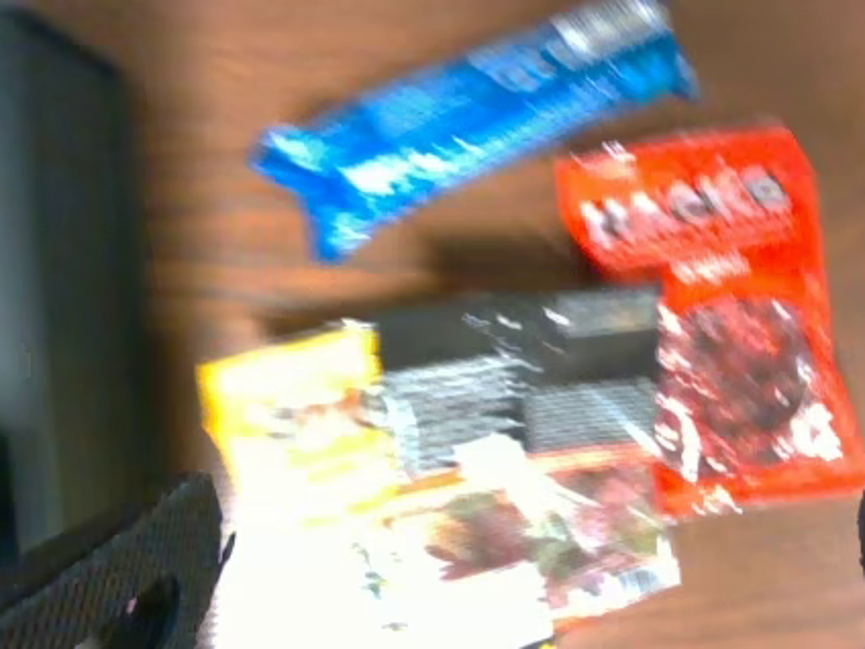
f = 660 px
would 10 cm of forward travel leave the gripper short of the small blue packet Yep.
L/R offset to the small blue packet from the tips (centimetres)? 1.6 left
From the camera's perspective on the wrist, up or down to point at the small blue packet? up
